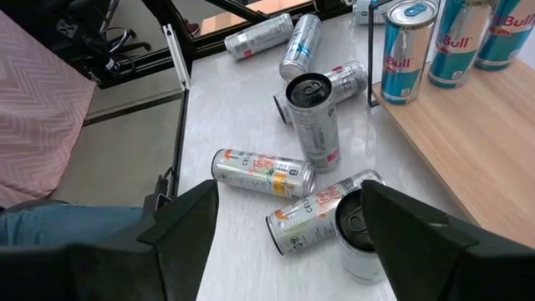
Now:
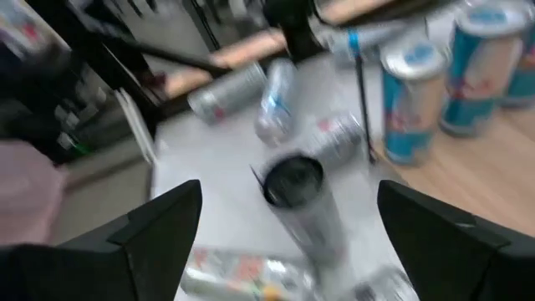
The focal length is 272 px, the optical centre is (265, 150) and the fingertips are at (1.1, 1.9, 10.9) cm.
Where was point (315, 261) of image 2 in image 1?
[315, 164]
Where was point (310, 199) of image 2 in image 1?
[319, 103]
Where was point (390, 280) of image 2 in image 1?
[366, 174]
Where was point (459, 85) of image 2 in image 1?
[445, 41]
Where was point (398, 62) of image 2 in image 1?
[398, 13]
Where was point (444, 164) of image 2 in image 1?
[426, 107]
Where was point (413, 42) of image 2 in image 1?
[414, 2]
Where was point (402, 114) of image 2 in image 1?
[397, 56]
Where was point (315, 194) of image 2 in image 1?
[323, 100]
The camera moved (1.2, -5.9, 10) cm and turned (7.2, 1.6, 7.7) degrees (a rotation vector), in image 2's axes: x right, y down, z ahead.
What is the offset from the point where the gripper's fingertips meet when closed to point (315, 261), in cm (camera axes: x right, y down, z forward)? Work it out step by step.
Same point in image 1: (315, 164)
Lens distortion: small
Without the rotation = (315, 164) rotated by (-7.2, -1.6, -7.7) degrees = (312, 192)
Parallax in y = 192 - 261 = -69 px
Pixels from centre = 192 - 150 = 42 px
Depth = (focal length · move down - pixels from centre · move ahead) / parallax = (272 · (-5.9) - 42 · 10) / (-69) = (-1604.8 - 420) / (-69) = -2024.8 / (-69) = 29.3 cm
Right of the camera = (x - centre x) · depth / focal length = (315 - 265) · 29.3 / 272 = 5.4 cm
Down from the camera = (y - centre y) · depth / focal length = (261 - 150) · 29.3 / 272 = 12.0 cm
Offset = (right, down, depth) - fingertips = (5.4, 12.0, 29.3) - (1.1, 1.9, 10.9) = (4.3, 10.1, 18.4) cm
Between the fingers? no
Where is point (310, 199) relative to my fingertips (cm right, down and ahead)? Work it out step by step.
Same point in image 1: (319, 103)
Lens distortion: small
Without the rotation = (319, 103) rotated by (-7.2, -1.6, -7.7) degrees = (306, 132)
Parallax in y = 132 - 199 = -67 px
Pixels from centre = 132 - 150 = -18 px
Depth = (focal length · move down - pixels from centre · move ahead) / parallax = (272 · (-5.9) - (-18) · 10) / (-67) = (-1604.8 - (-180)) / (-67) = -1424.8 / (-67) = 21.3 cm
Right of the camera = (x - centre x) · depth / focal length = (310 - 265) · 21.3 / 272 = 3.5 cm
Down from the camera = (y - centre y) · depth / focal length = (199 - 150) · 21.3 / 272 = 3.8 cm
Offset = (right, down, depth) - fingertips = (3.5, 3.8, 21.3) - (1.1, 1.9, 10.9) = (2.4, 1.9, 10.4) cm
Between the fingers? no
